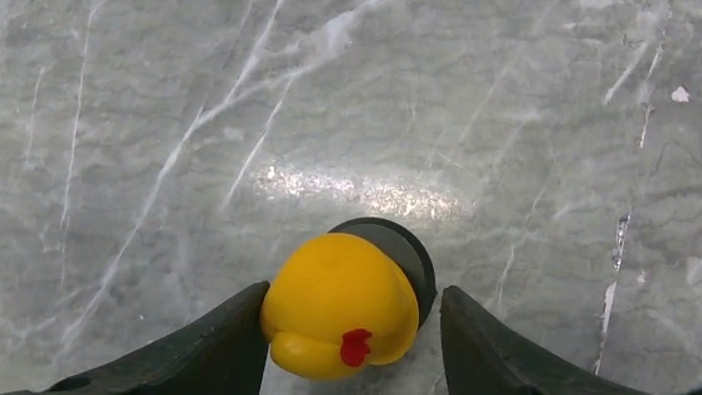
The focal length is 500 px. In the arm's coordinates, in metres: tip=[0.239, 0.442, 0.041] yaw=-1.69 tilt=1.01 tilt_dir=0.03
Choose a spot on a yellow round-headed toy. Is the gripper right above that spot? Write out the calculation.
Yellow round-headed toy: at (349, 302)
Where the gripper would land: (352, 299)
Offset right in the image ≈ 0.007 m
Offset up in the image ≈ -0.001 m
Image right, in the arm's axes = (cos(yaw), sin(yaw)) = (cos(-1.69), sin(-1.69)) = (-0.119, -0.993)
Image up, in the arm's axes = (-sin(yaw), cos(yaw)) = (0.993, -0.119)
Move = offset right · image right + offset up · image up = 0.007 · (-0.119, -0.993) + (-0.001) · (0.993, -0.119) = (-0.002, -0.007) m
Target = tip + move = (0.239, 0.442) + (-0.002, -0.007) = (0.237, 0.435) m
Distance to move = √((-0.002)² + (-0.007)²) = 0.007 m
Lined up (within 0.02 m)? 0.007 < 0.02, so yes
